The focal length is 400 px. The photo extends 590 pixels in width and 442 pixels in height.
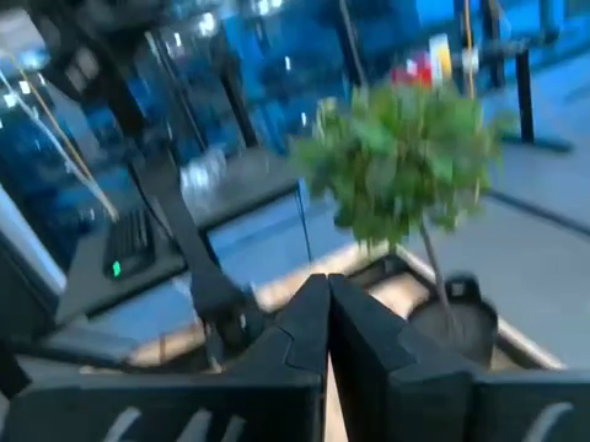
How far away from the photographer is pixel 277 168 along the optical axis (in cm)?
129.9

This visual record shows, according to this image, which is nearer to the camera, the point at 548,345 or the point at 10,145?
the point at 548,345

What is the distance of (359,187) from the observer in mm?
407

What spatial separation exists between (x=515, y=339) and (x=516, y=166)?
289.5 cm

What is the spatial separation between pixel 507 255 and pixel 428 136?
2157mm

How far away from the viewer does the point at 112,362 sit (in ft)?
2.380

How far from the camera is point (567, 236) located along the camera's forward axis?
7.238 ft

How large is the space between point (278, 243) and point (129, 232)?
1811mm

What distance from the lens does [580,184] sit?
8.456 ft

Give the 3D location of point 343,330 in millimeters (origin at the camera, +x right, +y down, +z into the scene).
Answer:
(10, 23, 85)

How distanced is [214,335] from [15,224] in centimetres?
328.1

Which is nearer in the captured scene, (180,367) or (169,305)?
(180,367)

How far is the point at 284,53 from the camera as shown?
3663mm

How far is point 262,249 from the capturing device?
3.052 metres

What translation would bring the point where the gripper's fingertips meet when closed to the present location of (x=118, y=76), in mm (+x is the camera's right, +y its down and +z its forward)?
(-185, -162, 285)

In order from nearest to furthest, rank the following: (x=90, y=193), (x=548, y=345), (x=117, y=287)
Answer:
(x=117, y=287)
(x=548, y=345)
(x=90, y=193)

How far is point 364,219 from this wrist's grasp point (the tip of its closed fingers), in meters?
0.336

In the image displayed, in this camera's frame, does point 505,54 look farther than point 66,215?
No

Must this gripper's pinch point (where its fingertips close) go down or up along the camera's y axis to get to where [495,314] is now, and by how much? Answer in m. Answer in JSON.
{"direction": "down", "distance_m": 0.110}

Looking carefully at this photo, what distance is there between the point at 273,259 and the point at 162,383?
285.4cm

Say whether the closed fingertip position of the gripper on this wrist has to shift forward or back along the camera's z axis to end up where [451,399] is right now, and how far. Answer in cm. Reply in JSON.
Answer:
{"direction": "back", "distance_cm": 6.8}

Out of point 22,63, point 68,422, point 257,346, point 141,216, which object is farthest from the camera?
point 22,63

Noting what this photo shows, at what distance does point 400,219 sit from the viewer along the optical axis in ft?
1.396

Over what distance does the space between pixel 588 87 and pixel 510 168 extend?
5.555 ft

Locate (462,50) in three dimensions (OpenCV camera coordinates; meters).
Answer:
(1.120, -1.138, 2.666)

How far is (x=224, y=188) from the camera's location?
50.60 inches

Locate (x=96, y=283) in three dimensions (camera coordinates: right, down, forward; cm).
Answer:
(-58.0, 18.1, 116.0)
